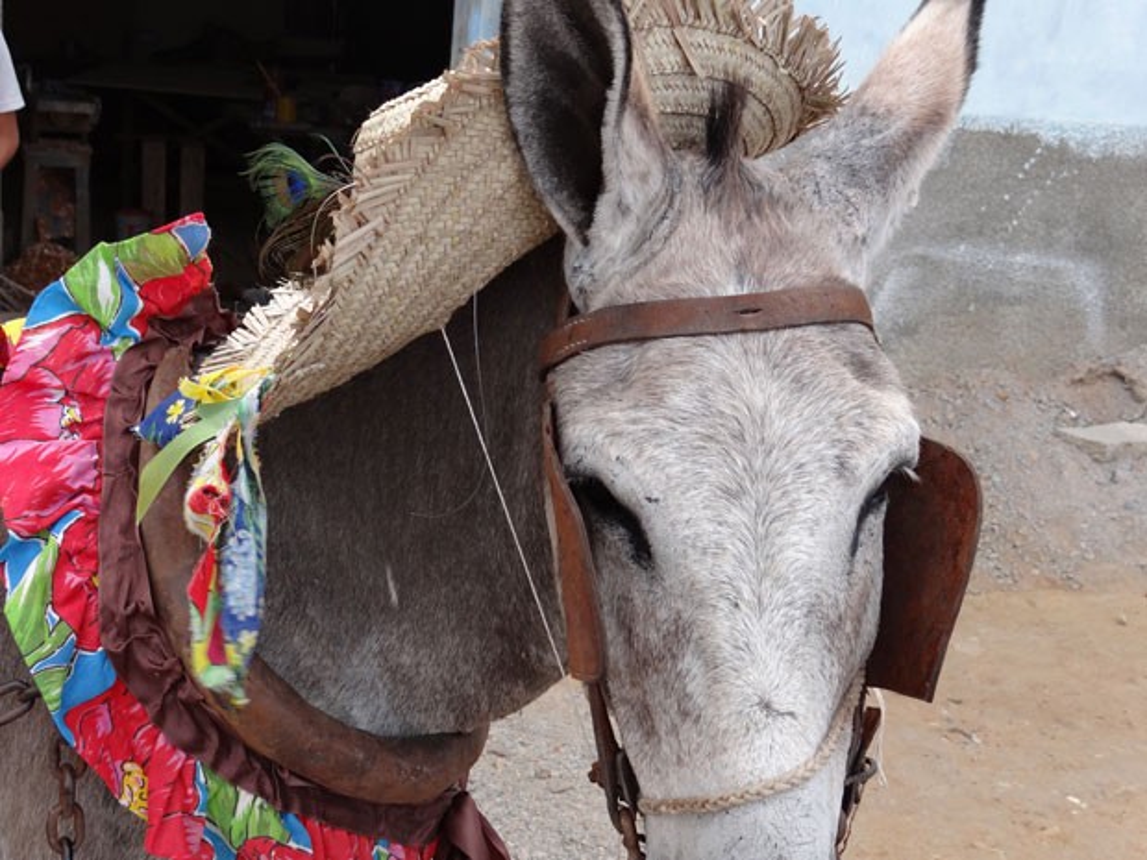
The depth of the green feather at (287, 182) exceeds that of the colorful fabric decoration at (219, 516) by 0.30m.
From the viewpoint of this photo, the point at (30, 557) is 1.26m away.
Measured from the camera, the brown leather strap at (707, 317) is 1.15m away.
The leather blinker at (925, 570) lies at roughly 1.25m from the camera.
